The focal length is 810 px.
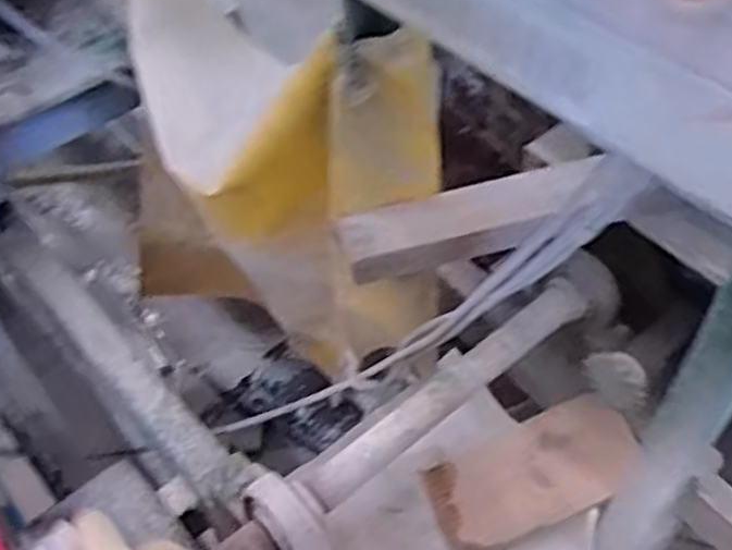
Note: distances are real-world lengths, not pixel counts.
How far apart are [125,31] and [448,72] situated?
44.3cm

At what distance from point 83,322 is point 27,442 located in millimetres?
170

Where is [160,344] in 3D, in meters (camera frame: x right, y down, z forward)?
(-0.384, 0.130, 1.527)

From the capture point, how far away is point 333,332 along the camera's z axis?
1.17 metres

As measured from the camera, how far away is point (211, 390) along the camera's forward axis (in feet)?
5.05

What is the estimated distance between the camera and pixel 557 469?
0.93 meters

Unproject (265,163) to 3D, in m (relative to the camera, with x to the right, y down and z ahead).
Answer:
(-0.101, -0.112, 0.826)

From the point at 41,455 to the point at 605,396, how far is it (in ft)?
2.37

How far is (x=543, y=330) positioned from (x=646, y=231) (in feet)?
0.49

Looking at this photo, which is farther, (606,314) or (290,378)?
(290,378)

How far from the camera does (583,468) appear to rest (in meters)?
0.92

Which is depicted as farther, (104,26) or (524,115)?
(524,115)

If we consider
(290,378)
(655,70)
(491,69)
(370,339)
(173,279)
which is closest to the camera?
(655,70)

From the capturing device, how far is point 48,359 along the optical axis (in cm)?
147.8

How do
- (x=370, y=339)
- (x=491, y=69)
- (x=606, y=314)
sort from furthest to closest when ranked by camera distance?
1. (x=370, y=339)
2. (x=606, y=314)
3. (x=491, y=69)

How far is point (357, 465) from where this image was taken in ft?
2.55

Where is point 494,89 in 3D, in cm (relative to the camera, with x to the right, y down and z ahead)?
(18.7, -27.0, 118.4)

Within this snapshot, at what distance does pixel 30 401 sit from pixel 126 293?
710 mm

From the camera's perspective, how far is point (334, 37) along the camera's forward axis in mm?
686

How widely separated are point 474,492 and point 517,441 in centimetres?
8.0

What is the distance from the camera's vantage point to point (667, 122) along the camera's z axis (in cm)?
28.3

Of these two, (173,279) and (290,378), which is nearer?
(173,279)

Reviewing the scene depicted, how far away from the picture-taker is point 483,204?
0.81 meters
